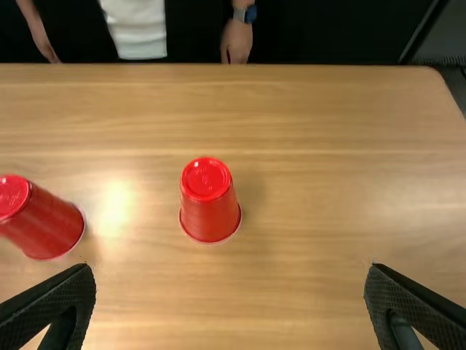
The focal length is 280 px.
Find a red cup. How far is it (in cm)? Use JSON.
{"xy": [41, 222], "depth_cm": 35.5}
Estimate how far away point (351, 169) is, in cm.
48.2
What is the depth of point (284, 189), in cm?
46.3
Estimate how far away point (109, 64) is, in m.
0.617
